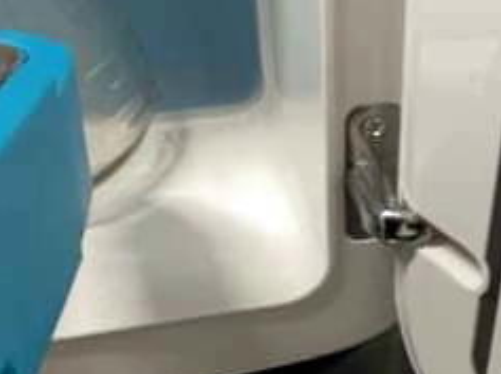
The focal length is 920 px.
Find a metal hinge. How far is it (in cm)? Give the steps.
Location: (379, 216)
Edges: (387, 104), (387, 241)
Size in pixels = 241 - 104 = 137 px
Physical size: about 2.8 cm
Depth = focal length * physical size / size in pixels = 920 * 2.8 / 137 = 18.8 cm
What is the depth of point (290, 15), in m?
0.211
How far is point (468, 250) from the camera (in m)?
0.172
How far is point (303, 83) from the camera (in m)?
0.208
